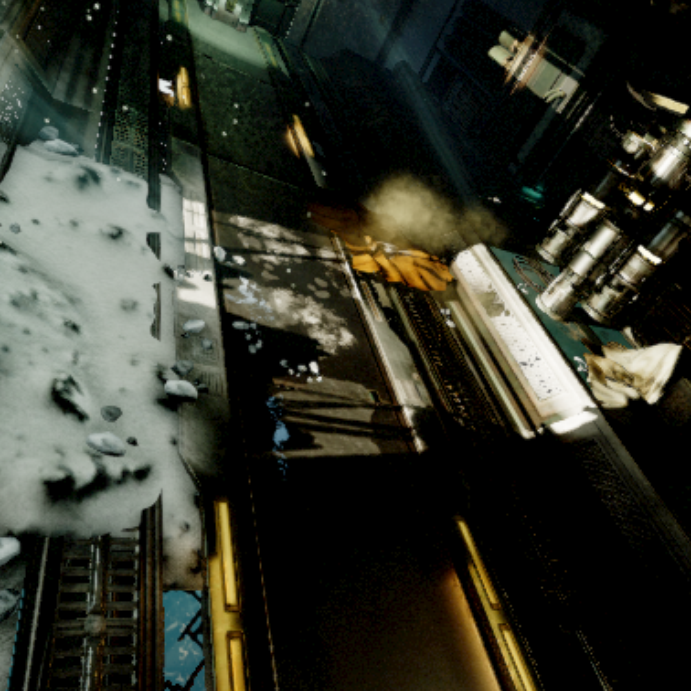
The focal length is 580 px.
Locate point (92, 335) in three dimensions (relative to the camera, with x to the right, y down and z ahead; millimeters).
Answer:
(-1576, -54, 3675)

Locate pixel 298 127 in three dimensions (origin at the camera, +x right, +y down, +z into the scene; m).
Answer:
(-0.69, -3.21, 8.88)

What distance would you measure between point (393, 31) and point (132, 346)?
1181 centimetres

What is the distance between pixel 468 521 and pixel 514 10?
10417 mm

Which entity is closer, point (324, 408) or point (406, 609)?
point (406, 609)

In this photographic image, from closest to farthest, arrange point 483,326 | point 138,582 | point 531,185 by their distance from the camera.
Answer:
point 138,582 → point 483,326 → point 531,185

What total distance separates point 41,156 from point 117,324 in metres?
2.03

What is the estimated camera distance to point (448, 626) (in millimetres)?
3353

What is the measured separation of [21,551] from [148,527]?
57 cm

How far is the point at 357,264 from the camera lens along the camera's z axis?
20.3 ft

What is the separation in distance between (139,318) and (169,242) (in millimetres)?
1160

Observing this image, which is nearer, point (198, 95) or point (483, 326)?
point (483, 326)

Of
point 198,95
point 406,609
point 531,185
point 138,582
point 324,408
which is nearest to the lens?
point 138,582

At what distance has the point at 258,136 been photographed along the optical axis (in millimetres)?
7943

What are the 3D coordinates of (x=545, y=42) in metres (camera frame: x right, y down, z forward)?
(3.38, -5.07, 10.12)

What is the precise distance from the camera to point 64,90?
6301 mm

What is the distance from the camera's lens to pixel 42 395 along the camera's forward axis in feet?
9.87

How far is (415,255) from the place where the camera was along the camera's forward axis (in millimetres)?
7139

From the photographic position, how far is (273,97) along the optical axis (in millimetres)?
9524

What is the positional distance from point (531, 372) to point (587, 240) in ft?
5.35

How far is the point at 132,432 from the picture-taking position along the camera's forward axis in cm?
331

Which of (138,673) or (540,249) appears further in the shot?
(540,249)

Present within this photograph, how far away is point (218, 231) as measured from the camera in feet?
18.3
